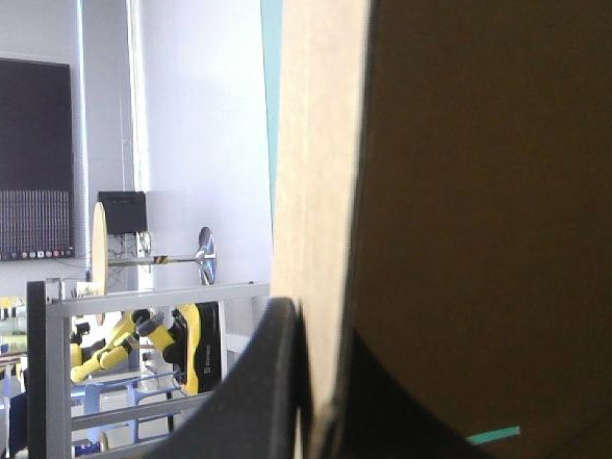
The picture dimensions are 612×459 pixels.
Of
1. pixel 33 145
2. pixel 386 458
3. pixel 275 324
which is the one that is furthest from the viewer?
pixel 33 145

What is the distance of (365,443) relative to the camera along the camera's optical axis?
2.60 inches

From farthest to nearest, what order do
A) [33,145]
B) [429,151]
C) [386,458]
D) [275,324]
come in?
[33,145] → [429,151] → [275,324] → [386,458]

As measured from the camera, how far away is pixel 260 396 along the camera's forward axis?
0.08 meters

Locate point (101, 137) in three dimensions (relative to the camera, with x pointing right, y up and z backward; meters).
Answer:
(-1.701, 0.765, -4.260)

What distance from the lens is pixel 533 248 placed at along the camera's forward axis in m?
0.19

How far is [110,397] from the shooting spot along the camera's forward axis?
3.65 meters

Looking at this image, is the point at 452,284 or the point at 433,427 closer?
the point at 433,427

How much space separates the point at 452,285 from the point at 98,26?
4.76 meters

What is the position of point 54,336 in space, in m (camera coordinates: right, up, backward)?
(-0.803, -0.342, -1.675)

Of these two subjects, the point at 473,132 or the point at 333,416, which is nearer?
the point at 333,416

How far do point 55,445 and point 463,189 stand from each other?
1.87 metres

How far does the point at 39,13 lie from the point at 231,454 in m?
4.82

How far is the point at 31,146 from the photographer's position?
4045mm

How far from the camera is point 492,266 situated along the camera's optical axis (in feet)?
0.59

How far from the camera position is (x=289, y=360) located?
0.09m

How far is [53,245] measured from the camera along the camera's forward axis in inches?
162.52

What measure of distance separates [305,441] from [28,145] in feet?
14.98

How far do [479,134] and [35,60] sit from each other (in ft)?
15.21

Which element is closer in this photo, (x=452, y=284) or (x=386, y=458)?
(x=386, y=458)

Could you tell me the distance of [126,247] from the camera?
4329 mm

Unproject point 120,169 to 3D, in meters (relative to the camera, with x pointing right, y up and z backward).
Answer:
(-1.567, 0.512, -4.327)

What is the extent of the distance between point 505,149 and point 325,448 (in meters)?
0.13
